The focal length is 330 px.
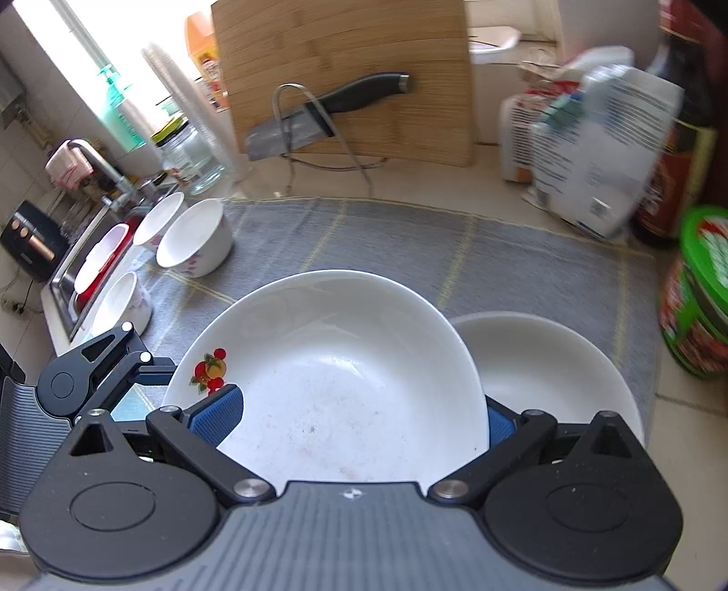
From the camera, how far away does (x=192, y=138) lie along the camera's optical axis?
0.50 meters

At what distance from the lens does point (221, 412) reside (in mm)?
113

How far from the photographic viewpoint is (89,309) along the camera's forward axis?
1.807ft

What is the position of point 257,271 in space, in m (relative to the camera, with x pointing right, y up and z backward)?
(-0.107, 0.044, -0.369)

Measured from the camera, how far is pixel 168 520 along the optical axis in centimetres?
4.3

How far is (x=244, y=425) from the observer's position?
165 mm

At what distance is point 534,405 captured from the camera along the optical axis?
0.19m

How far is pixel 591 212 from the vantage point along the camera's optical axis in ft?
0.70

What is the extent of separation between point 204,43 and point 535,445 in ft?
2.04

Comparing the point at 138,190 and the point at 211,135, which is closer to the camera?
the point at 211,135

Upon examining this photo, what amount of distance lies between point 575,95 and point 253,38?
36.1 cm

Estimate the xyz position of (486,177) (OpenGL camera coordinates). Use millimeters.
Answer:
(142, 141, -319)

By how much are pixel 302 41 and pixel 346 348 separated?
0.33m

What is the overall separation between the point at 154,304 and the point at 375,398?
0.41 meters

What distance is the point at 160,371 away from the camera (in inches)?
7.06

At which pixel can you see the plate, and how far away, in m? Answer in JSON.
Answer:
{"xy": [337, 364], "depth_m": 0.166}

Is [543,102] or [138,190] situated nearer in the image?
[543,102]

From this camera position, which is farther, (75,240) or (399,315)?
(75,240)
